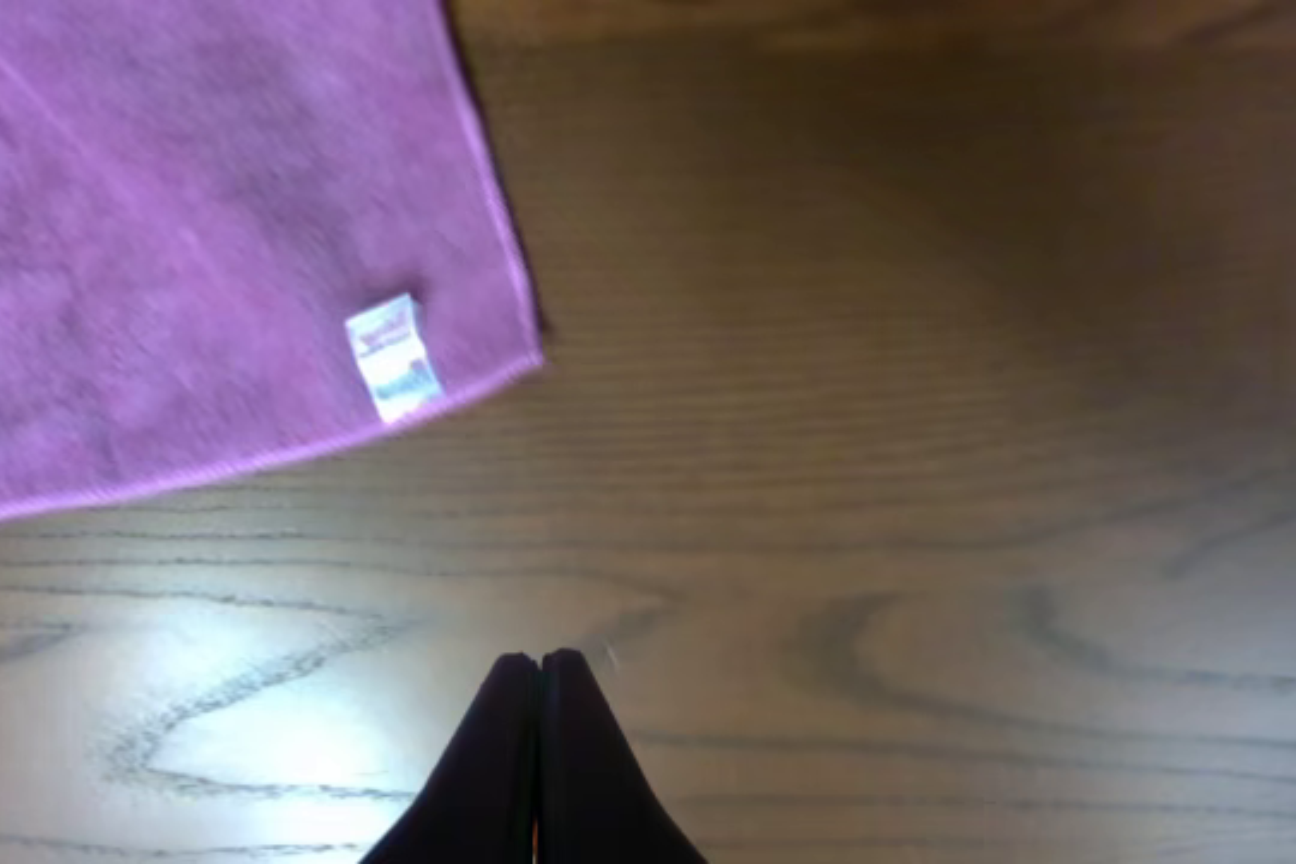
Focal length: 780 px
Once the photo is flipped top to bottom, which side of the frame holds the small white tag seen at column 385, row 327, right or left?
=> left
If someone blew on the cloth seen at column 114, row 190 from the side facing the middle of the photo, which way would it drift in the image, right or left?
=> left
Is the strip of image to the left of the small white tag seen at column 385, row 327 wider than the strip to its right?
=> no
